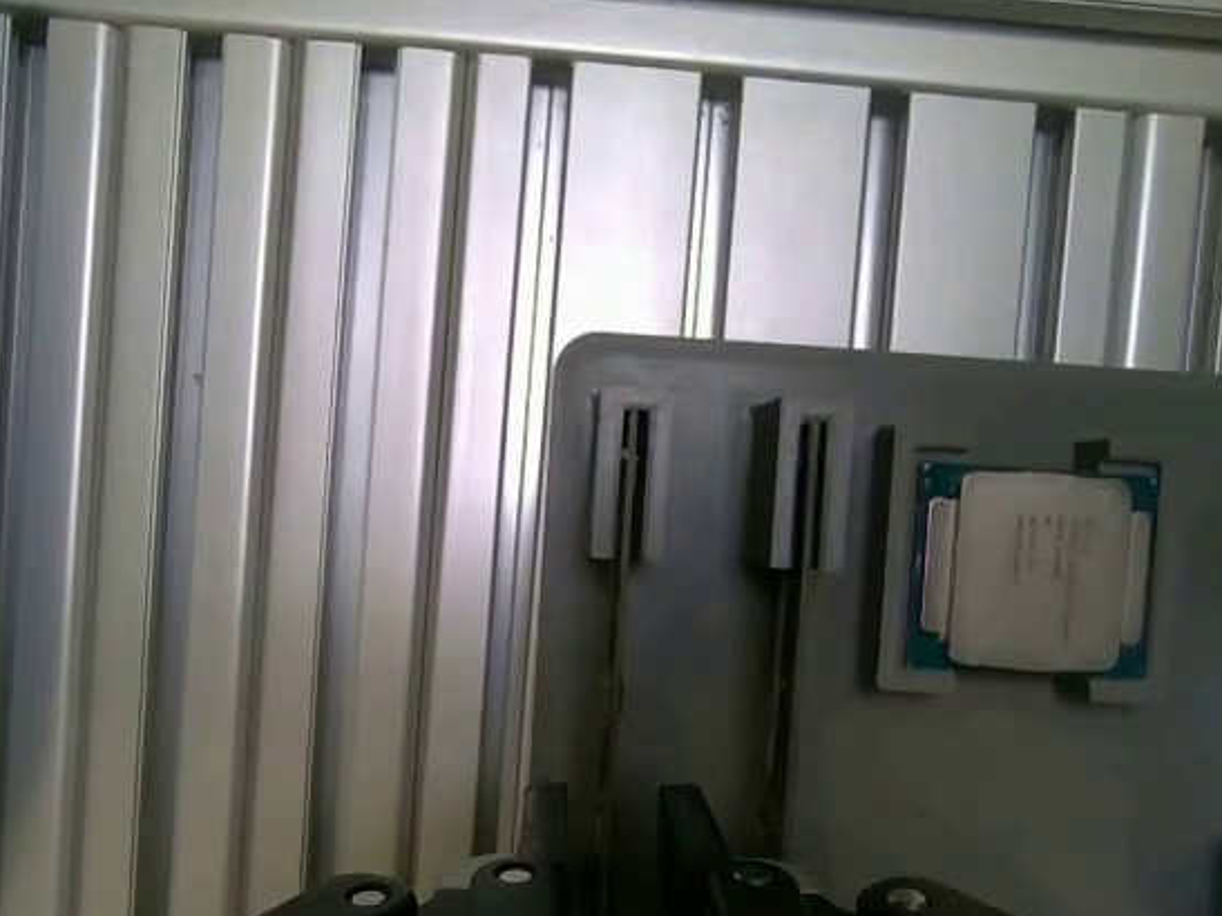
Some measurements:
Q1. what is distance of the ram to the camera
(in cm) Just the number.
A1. 19.6

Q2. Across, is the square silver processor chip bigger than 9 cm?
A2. No

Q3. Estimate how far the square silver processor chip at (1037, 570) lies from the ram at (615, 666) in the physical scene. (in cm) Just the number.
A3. 9.3

